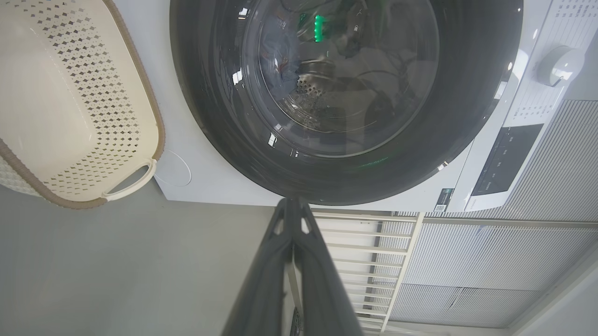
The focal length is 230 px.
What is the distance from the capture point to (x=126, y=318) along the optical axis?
47.0 centimetres

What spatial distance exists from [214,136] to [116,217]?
289 millimetres

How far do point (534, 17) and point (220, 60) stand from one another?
40.7 cm

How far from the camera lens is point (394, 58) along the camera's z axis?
13.63 inches

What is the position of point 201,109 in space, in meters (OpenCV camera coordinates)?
(-0.157, -0.086, 0.364)

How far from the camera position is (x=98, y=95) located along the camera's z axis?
0.382 meters

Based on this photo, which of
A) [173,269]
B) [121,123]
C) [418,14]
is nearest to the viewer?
[418,14]

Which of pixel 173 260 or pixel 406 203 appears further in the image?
pixel 173 260

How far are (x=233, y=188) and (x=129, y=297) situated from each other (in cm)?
32.7

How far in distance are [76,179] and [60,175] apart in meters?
0.038

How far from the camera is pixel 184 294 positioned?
2.178 ft

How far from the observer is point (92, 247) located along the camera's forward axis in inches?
15.98

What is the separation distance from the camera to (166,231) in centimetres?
59.6

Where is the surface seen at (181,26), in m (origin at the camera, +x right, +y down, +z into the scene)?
(-0.159, -0.185, 0.300)

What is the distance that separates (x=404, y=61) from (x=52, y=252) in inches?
24.82

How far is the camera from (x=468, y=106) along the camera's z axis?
305mm

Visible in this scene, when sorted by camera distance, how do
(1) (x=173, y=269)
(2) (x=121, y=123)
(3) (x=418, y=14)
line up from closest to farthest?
1. (3) (x=418, y=14)
2. (2) (x=121, y=123)
3. (1) (x=173, y=269)

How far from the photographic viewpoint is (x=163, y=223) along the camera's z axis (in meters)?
0.586

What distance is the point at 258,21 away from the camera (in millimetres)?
342

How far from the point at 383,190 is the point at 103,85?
513 millimetres

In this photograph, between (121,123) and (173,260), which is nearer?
(121,123)

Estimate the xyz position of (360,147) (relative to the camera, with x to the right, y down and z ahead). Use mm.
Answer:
(109, -28, 406)
